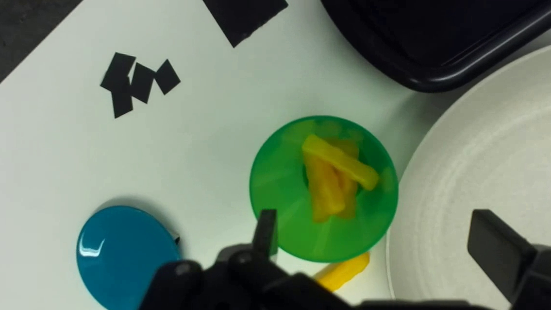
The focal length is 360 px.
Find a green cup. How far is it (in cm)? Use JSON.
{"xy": [286, 194], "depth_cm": 22.4}
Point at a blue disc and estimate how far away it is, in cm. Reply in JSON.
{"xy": [126, 257], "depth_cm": 29.6}
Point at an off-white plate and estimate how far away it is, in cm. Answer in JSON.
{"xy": [524, 146], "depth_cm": 22.9}
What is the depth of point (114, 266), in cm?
30.0
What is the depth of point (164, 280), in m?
0.103
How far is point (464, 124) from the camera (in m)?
0.217
